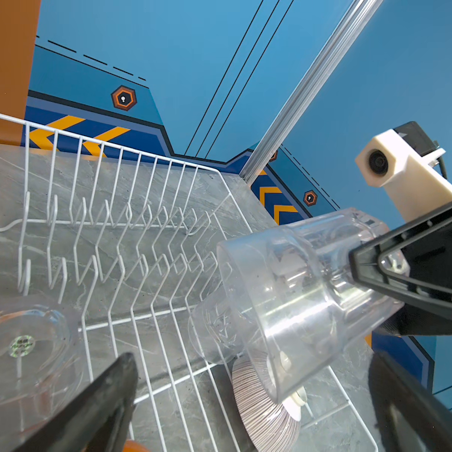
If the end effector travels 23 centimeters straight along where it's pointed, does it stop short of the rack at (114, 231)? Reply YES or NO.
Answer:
YES
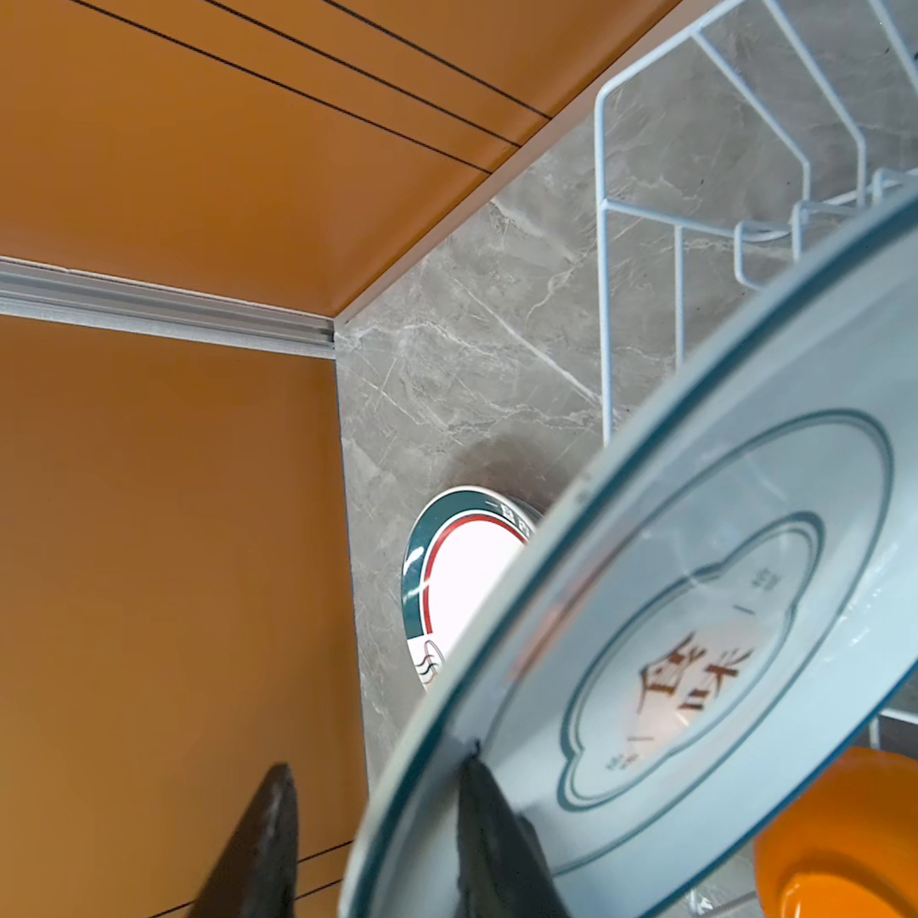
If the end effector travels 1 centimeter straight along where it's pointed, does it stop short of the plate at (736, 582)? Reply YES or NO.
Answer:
YES
